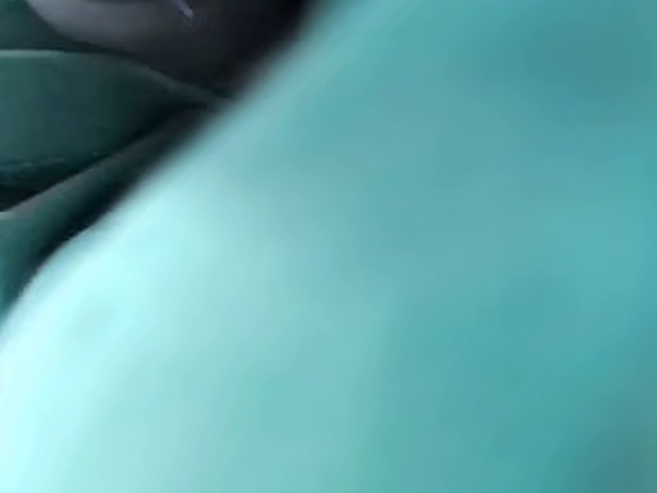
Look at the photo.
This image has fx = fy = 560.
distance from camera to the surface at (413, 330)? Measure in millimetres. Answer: Somewhere near 101 mm.
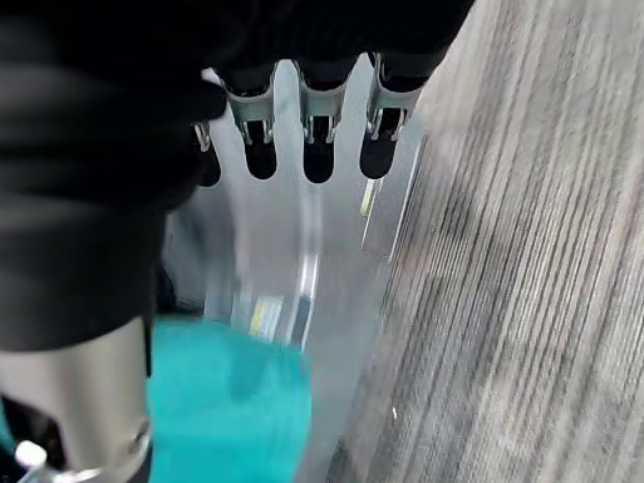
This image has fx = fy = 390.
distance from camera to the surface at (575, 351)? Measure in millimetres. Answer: Somewhere near 355 mm.
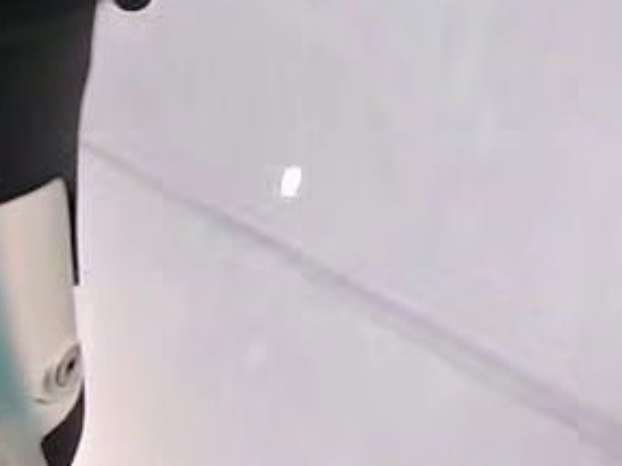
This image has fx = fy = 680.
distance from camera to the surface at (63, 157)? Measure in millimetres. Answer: Somewhere near 70 mm.
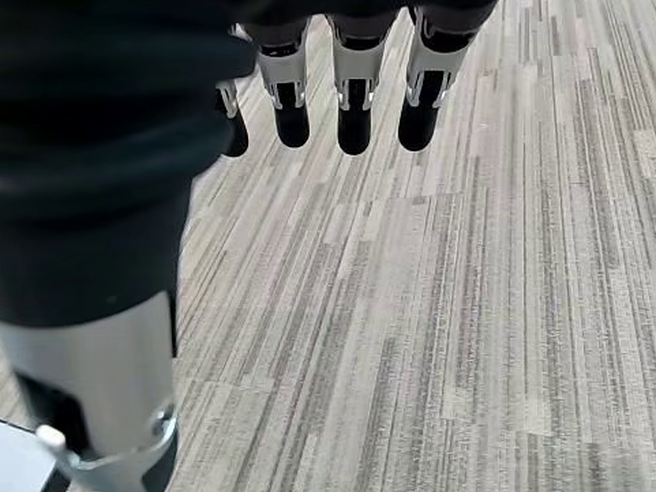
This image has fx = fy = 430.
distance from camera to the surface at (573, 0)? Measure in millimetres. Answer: Somewhere near 1053 mm.
